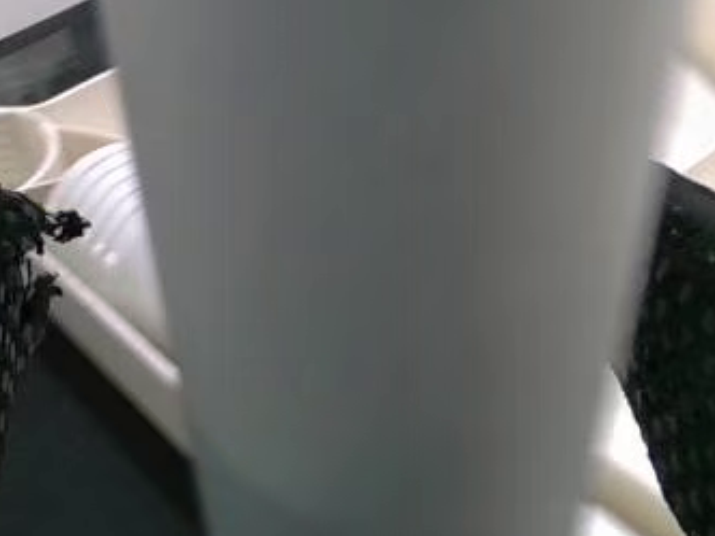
**Along the viewing direction, how far away is the spot at x=593, y=48?**
5.7 cm

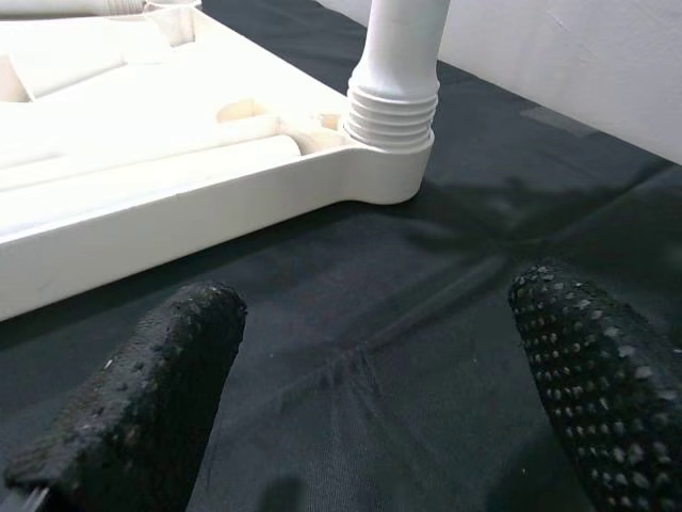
**Along the viewing direction, how far away is the spot at x=607, y=356?**
6.6 cm

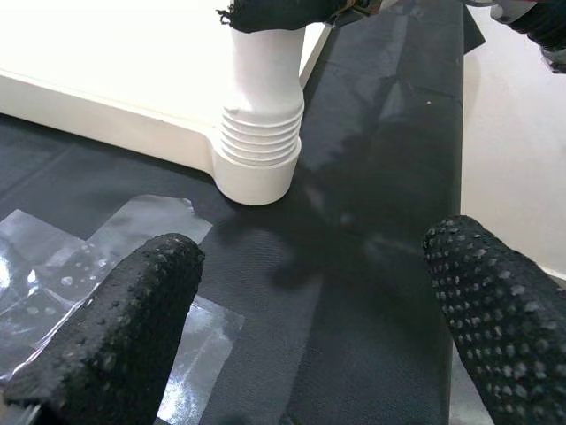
**Along the viewing direction, how far away is the spot at x=435, y=51?**
43.2 cm

